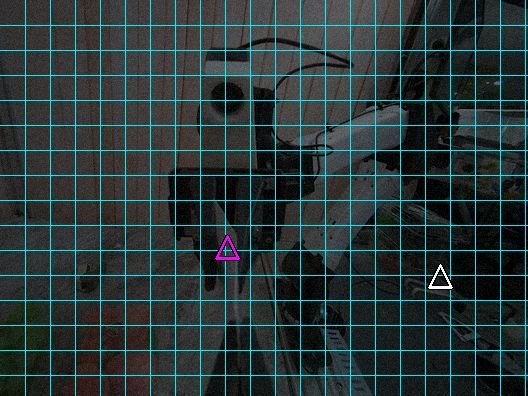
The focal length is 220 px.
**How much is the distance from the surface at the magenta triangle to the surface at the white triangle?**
33.3 in

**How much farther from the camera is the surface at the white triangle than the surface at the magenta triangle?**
24.2 in

